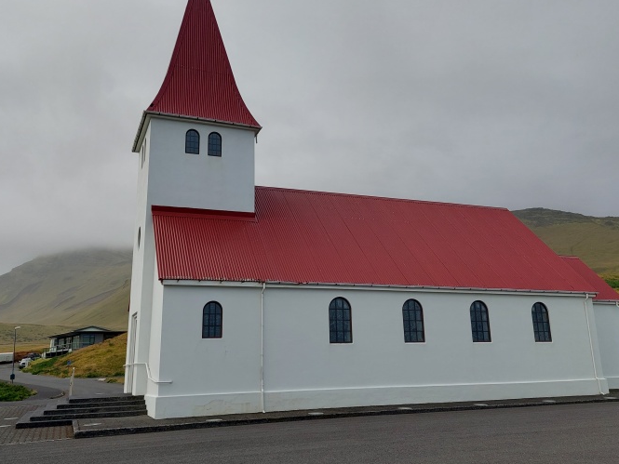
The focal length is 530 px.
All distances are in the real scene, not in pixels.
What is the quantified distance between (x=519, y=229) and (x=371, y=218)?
25.3ft

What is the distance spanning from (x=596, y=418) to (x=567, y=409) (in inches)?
96.7

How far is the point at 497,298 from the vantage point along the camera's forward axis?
1920cm

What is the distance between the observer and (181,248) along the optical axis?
16.2 metres

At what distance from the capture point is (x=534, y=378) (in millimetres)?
19009

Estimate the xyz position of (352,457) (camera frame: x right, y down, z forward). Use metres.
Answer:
(0.75, 3.92, 9.40)

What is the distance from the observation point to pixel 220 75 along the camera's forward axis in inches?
771

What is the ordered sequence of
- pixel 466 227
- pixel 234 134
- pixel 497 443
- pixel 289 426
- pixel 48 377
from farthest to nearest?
1. pixel 48 377
2. pixel 466 227
3. pixel 234 134
4. pixel 289 426
5. pixel 497 443

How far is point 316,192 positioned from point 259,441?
12551 millimetres

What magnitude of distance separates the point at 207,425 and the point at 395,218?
38.8 feet

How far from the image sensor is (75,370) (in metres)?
48.8

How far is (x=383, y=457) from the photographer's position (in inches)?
368

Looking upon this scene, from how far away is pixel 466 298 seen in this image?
1877 cm

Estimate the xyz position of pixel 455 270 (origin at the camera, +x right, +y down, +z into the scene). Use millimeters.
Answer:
(5400, 1397, 19509)

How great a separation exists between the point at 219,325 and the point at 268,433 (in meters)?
4.17

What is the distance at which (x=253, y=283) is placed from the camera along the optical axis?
52.5ft

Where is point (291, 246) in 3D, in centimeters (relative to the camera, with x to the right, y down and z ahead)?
(-61, 50, 1810)

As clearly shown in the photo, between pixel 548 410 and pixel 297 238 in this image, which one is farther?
pixel 297 238

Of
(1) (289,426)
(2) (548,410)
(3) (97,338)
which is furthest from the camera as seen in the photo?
(3) (97,338)

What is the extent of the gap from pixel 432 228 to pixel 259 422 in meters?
11.7

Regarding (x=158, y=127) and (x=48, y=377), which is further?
(x=48, y=377)

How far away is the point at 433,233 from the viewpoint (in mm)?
21730

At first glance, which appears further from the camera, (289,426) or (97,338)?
(97,338)
